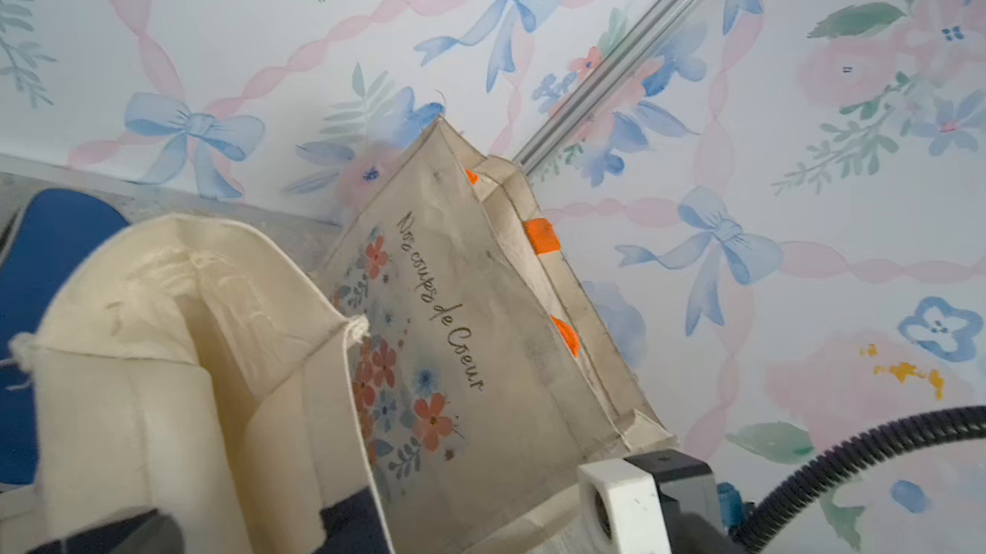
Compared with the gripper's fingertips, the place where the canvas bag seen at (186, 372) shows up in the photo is higher.
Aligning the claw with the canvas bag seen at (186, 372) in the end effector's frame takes 8.6 cm left and 2.9 cm down.
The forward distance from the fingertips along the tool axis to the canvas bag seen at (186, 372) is 7.8 cm.
